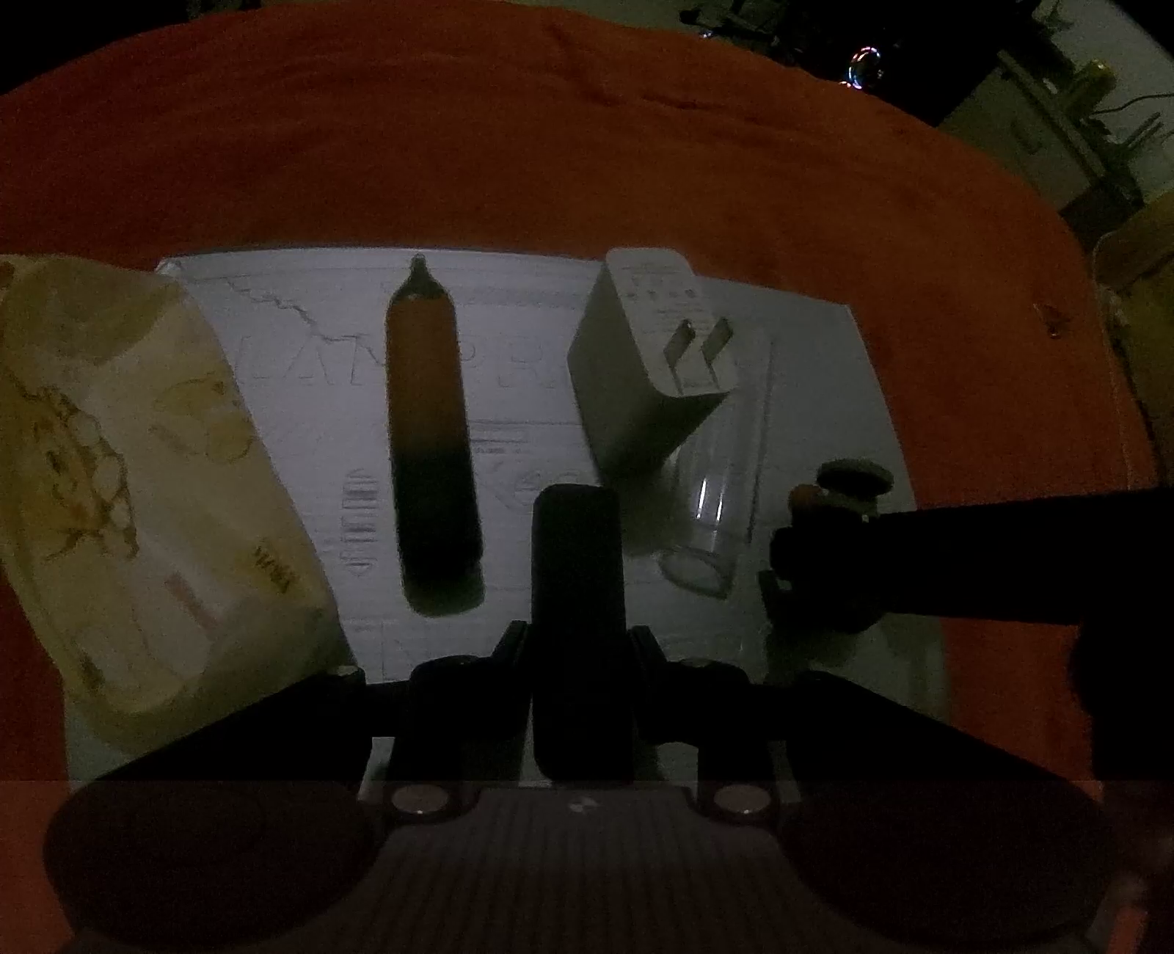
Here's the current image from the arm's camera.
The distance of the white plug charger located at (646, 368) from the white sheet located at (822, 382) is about 0.132 m.
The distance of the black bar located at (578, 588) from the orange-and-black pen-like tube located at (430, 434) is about 0.064 m.
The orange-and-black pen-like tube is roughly 0.025 m across.
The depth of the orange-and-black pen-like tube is 0.162 m.
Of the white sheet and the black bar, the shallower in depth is the black bar.
